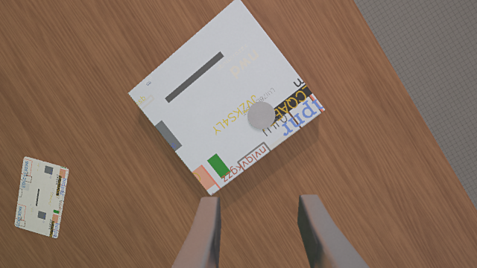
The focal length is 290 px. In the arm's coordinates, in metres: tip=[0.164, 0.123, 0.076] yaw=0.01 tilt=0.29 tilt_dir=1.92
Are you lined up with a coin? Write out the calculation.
Coin: pixel (261, 115)
Going straight down, the gripper lands at: (262, 152)
Offset right in the picture ~ -0.001 m
Offset up in the picture ~ 0.041 m
Picture right, in the arm's axes = (cos(yaw), sin(yaw)) = (cos(0.01), sin(0.01)) = (1.000, 0.010)
Picture up, in the arm's axes = (-sin(yaw), cos(yaw)) = (-0.010, 1.000)
Move = offset right * picture right + offset up * picture up = -0.001 * (1.000, 0.010) + 0.041 * (-0.010, 1.000) = (-0.001, 0.041) m
Goal = tip + move = (0.164, 0.123) + (-0.001, 0.041) = (0.163, 0.164) m
Length of the move = sqrt((-0.001)**2 + 0.041**2) = 0.041 m
Lined up (within 0.02 m)? 0.041 >= 0.02, so no
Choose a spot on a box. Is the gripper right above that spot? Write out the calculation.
Box: pixel (222, 97)
Going straight down, the gripper lands at: (262, 152)
Offset right in the picture ~ -0.035 m
Offset up in the picture ~ 0.057 m
Picture right, in the arm's axes = (cos(yaw), sin(yaw)) = (cos(0.01), sin(0.01)) = (1.000, 0.010)
Picture up, in the arm's axes = (-sin(yaw), cos(yaw)) = (-0.010, 1.000)
Move = offset right * picture right + offset up * picture up = -0.035 * (1.000, 0.010) + 0.057 * (-0.010, 1.000) = (-0.036, 0.057) m
Goal = tip + move = (0.164, 0.123) + (-0.036, 0.057) = (0.128, 0.180) m
Length of the move = sqrt((-0.036)**2 + 0.057**2) = 0.067 m
Lined up (within 0.02 m)? 0.067 >= 0.02, so no
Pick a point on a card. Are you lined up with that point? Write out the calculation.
Card: pixel (41, 196)
Going straight down, the gripper lands at: (262, 152)
Offset right in the picture ~ -0.251 m
Offset up in the picture ~ -0.049 m
Picture right, in the arm's axes = (cos(yaw), sin(yaw)) = (cos(0.01), sin(0.01)) = (1.000, 0.010)
Picture up, in the arm's axes = (-sin(yaw), cos(yaw)) = (-0.010, 1.000)
Move = offset right * picture right + offset up * picture up = -0.251 * (1.000, 0.010) + (-0.049) * (-0.010, 1.000) = (-0.251, -0.052) m
Goal = tip + move = (0.164, 0.123) + (-0.251, -0.052) = (-0.087, 0.071) m
Length of the move = sqrt((-0.251)**2 + (-0.052)**2) = 0.256 m
Lined up (within 0.02 m)? 0.256 >= 0.02, so no
